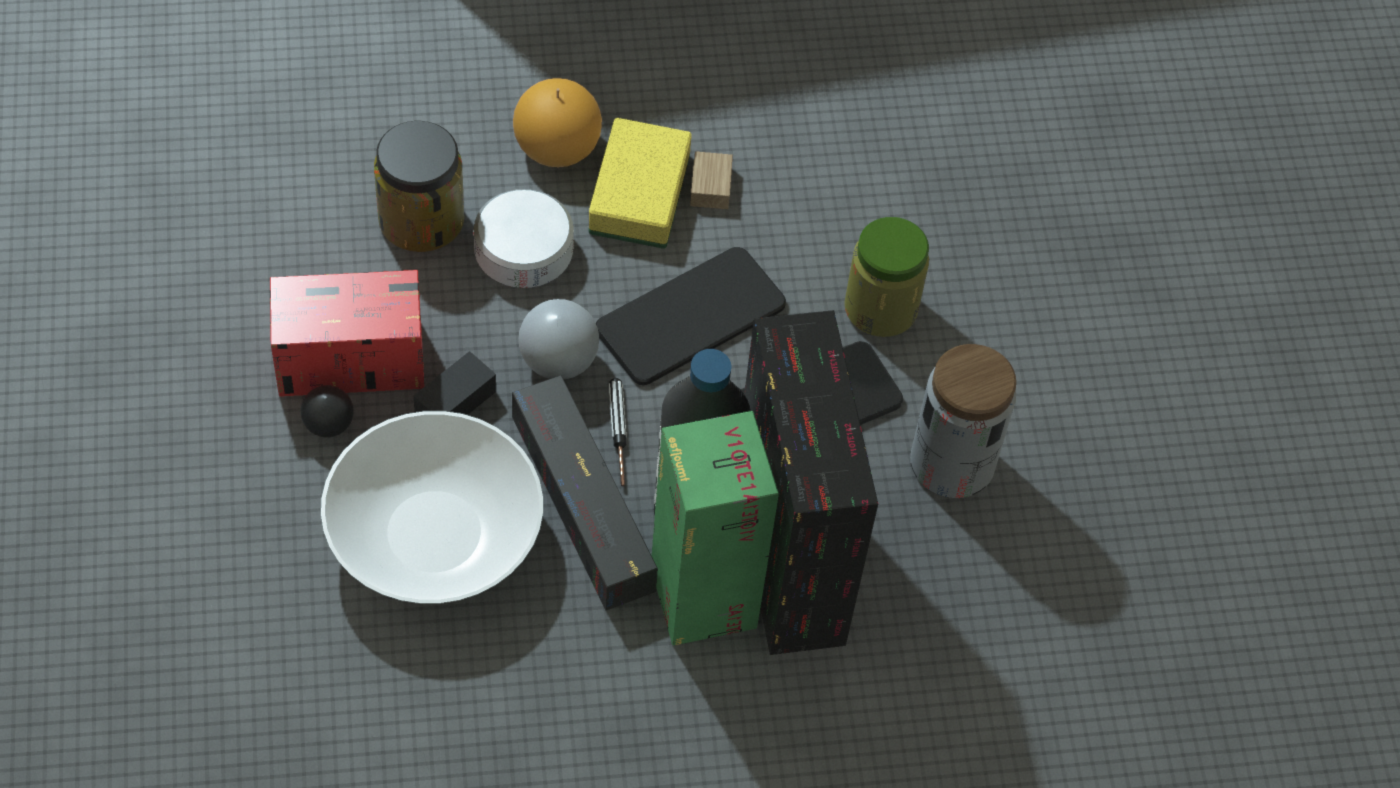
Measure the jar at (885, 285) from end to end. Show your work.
Actual size ≈ 10.5 cm
Edge pixels: (874, 335), (900, 218)
Apparent size = sqrt((900 - 874)^2 + (335 - 218)^2) = 120 px
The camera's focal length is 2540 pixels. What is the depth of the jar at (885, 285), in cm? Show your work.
Depth = focal length * actual size / apparent size = 2540 * 10.5 / 120 = 222.2 cm
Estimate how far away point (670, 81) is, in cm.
229.9
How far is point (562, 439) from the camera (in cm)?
204.3
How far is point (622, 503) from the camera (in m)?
2.015
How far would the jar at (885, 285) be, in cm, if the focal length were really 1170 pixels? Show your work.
Depth = focal length * actual size / apparent size = 1170 * 10.5 / 120 = 102.4 cm
